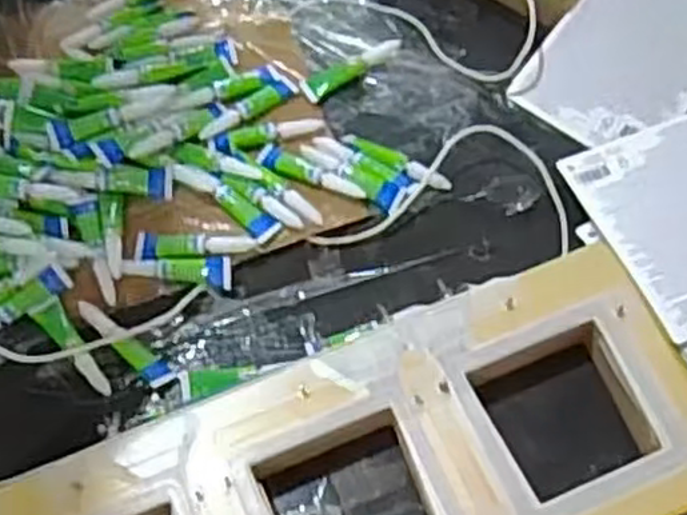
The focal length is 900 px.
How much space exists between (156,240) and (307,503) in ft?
0.664

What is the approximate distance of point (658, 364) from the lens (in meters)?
0.526

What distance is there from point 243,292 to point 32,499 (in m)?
0.182

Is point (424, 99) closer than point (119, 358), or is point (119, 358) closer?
point (119, 358)

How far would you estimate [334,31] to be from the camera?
696mm

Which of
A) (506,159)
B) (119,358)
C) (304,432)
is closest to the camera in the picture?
(304,432)

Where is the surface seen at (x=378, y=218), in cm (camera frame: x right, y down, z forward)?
(2.4, -2.6, 61.6)

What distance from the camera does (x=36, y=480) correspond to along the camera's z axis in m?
0.508

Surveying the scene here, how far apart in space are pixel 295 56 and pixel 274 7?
5.4cm

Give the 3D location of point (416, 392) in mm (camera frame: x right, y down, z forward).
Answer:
(43, 79, 523)

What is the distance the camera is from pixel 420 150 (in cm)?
65.0

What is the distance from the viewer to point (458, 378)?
0.525m

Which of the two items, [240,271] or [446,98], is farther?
[446,98]

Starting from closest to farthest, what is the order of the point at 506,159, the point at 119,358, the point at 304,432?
the point at 304,432, the point at 119,358, the point at 506,159

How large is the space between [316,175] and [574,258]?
183 mm

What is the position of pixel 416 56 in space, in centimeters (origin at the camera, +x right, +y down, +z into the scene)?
(5.6, -15.0, 68.5)

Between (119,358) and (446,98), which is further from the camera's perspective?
(446,98)

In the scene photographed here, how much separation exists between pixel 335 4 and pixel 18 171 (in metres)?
0.270

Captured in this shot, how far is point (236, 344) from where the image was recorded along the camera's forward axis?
58.3 cm

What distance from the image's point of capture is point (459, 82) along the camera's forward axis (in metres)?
0.674

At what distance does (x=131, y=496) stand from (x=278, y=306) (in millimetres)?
158

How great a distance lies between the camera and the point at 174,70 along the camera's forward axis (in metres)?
0.663

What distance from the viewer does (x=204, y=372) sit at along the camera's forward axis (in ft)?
1.876
